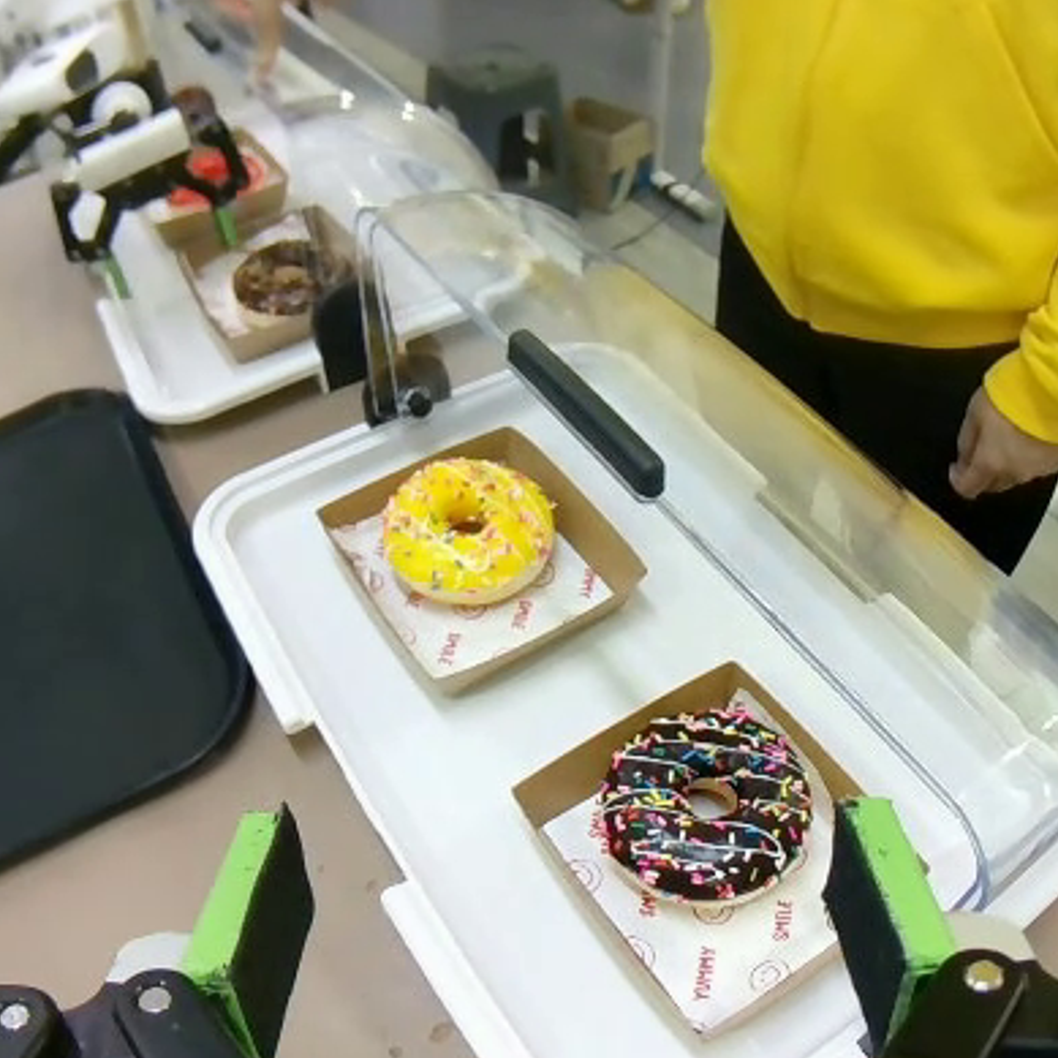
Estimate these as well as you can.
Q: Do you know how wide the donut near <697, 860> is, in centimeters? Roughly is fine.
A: About 9 cm
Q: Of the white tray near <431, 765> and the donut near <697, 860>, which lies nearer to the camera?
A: The donut
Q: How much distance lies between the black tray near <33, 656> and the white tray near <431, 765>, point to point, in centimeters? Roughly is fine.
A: About 25 cm
